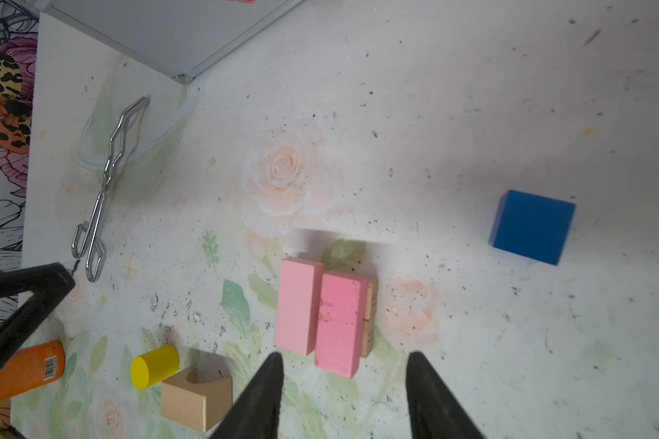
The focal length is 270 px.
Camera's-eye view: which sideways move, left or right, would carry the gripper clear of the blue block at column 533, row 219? left
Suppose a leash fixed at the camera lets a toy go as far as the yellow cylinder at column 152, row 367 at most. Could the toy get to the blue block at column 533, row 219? yes
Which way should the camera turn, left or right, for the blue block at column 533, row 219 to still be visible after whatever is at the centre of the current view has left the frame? right
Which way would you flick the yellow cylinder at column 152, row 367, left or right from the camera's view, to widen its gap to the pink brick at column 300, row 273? left
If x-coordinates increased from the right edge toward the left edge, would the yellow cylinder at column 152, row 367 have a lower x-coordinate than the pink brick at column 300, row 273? no
